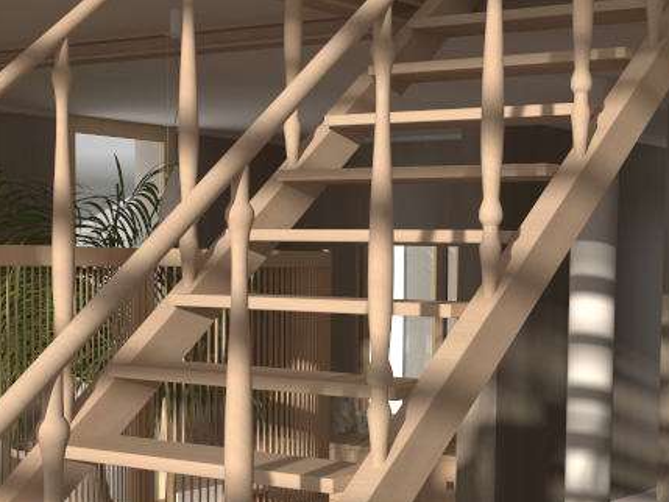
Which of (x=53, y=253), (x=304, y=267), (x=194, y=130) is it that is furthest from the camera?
(x=304, y=267)

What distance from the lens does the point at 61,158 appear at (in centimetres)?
335

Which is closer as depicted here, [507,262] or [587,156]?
[507,262]

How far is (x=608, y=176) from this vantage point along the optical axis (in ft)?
11.6

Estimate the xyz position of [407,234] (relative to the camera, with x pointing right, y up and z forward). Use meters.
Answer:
(0.18, 0.04, 3.40)

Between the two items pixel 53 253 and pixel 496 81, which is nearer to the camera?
pixel 496 81

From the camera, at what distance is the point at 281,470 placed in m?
2.86

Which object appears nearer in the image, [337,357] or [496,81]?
[496,81]

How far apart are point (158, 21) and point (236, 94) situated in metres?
1.62

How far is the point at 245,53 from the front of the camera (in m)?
5.49

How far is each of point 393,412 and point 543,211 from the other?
5831mm

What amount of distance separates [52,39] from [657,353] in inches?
250

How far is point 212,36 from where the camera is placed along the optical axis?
5.42m

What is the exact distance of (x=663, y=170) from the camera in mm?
8950

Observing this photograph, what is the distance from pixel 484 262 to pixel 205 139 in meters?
6.01

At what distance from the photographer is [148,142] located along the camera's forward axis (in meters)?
8.61

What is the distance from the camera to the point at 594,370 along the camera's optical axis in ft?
19.3

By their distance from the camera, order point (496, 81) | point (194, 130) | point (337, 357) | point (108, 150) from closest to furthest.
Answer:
1. point (496, 81)
2. point (194, 130)
3. point (108, 150)
4. point (337, 357)

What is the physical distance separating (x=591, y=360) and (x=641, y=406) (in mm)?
3056

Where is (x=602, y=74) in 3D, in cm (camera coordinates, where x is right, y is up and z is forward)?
(111, 73, 575)

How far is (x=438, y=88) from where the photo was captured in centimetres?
639

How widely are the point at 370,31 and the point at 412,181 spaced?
1227 mm

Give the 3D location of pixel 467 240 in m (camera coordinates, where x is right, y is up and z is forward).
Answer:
(0.32, 0.02, 3.29)
